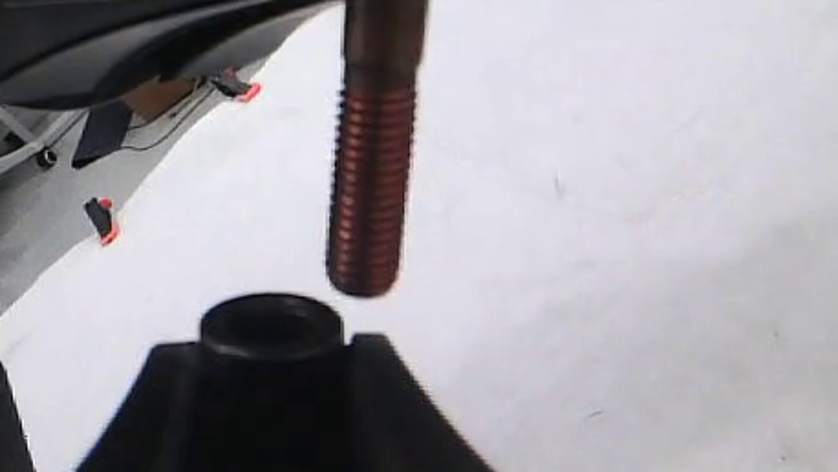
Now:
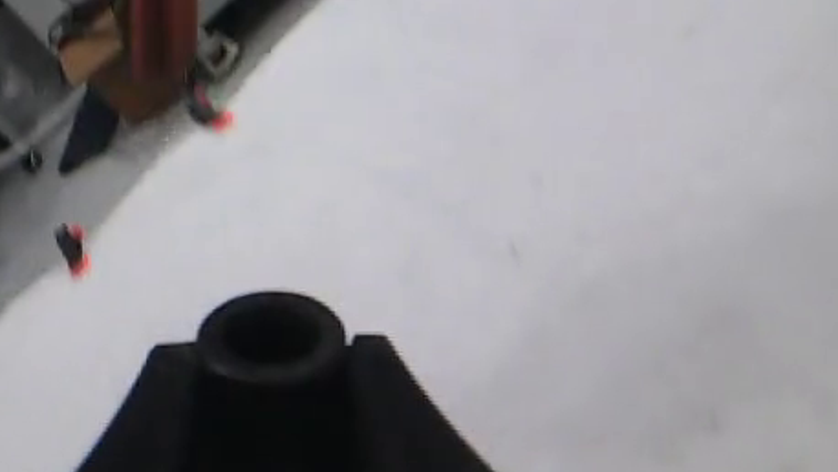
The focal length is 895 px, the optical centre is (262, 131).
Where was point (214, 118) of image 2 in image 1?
[244, 91]
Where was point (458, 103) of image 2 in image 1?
[491, 61]
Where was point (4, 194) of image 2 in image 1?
[19, 190]
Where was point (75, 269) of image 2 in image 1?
[106, 239]
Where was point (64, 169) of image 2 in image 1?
[78, 164]
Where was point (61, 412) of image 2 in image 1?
[97, 375]
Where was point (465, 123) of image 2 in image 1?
[500, 79]
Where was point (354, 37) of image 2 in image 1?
hidden
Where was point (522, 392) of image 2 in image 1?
[570, 331]
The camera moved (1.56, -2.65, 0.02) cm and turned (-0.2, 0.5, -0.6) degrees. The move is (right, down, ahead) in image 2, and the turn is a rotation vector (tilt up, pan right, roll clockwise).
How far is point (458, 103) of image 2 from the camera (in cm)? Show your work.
Same point in image 1: (491, 61)
Lens distortion: small
Without the rotation = (491, 61) rotated by (0.2, -0.5, 0.6) degrees = (483, 60)
Disparity in y = 60 - 103 = -43 px
Pixels from centre = 60 - 131 = -71 px
Depth = (focal length × move down - pixels from centre × move ahead) / disparity = (895 × (-2.65) - (-71) × 0.02) / (-43) = (-2371.75 - (-1.42)) / (-43) = -2370.33 / (-43) = 55.1 cm
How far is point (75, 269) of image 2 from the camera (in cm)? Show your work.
Same point in image 1: (106, 239)
Lens distortion: small
Without the rotation = (106, 239) rotated by (0.2, -0.5, 0.6) degrees = (97, 234)
Disparity in y = 234 - 269 = -35 px
Pixels from centre = 234 - 131 = 103 px
Depth = (focal length × move down - pixels from centre × move ahead) / disparity = (895 × (-2.65) - 103 × 0.02) / (-35) = (-2371.75 - 2.06) / (-35) = -2373.81 / (-35) = 67.8 cm
